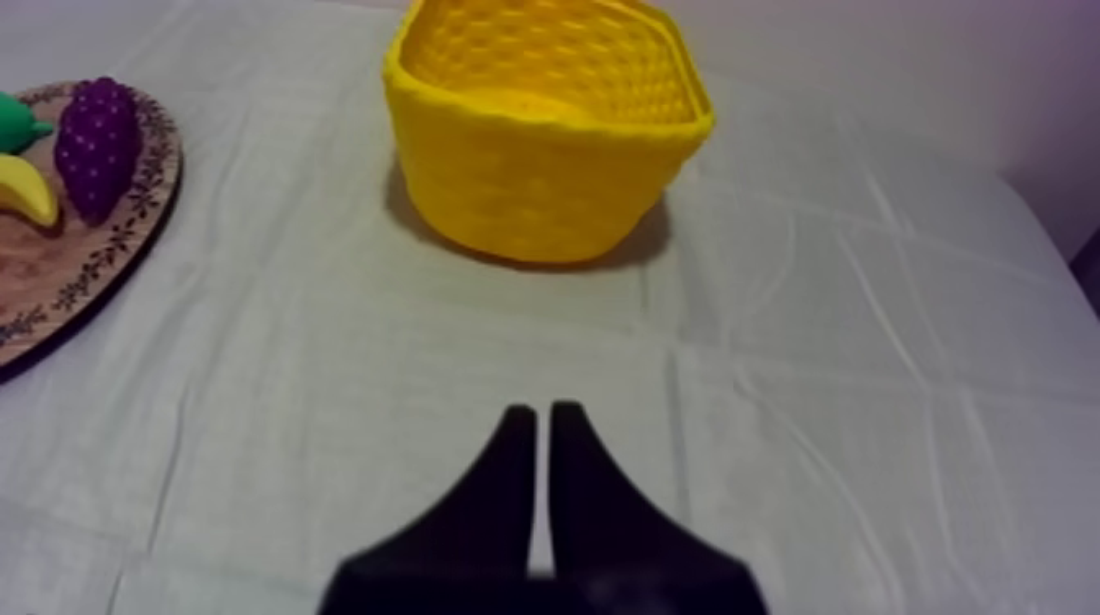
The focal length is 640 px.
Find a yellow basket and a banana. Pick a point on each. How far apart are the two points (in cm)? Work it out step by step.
Yellow basket: at (547, 167), depth ≈ 30.4 cm
Banana: at (28, 197), depth ≈ 28.0 cm
Difference in the image plane ≈ 31.8 cm
Depth difference = 30.4 - 28.0 = 2.4 cm
Distance = √(difference in the image plane² + depth difference²) = √(31.8² + 2.4²) = 31.9 cm
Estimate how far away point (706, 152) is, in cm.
50.2
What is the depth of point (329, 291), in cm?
32.3
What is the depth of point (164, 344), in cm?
27.6
